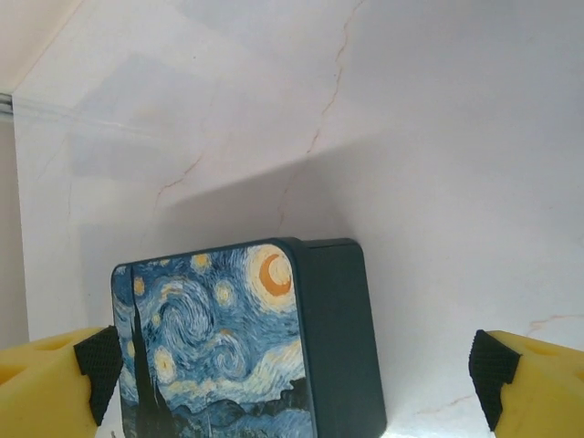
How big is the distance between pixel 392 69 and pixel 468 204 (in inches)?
3.62

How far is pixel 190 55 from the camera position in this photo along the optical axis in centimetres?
33.1

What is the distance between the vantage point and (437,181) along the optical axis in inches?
7.84

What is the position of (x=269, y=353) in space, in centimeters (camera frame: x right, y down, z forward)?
(-1.0, 6.5, 17.3)

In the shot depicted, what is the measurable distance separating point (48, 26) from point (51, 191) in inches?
9.48

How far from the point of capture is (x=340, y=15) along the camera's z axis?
0.24 m

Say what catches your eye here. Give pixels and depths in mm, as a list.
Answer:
- tin (238, 338): 185 mm

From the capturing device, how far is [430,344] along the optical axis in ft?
0.66

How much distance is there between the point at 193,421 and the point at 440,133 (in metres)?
0.22

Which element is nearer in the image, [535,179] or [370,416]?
[535,179]

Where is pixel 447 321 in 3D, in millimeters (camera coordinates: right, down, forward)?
(86, 56, 195)

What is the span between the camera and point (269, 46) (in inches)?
10.74

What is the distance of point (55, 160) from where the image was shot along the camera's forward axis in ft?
1.70

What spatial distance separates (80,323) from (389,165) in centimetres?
44.7

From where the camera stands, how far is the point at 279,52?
267mm

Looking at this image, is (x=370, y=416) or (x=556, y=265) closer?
(x=556, y=265)

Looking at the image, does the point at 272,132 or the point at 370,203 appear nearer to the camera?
the point at 370,203

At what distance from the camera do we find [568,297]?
16.4 cm
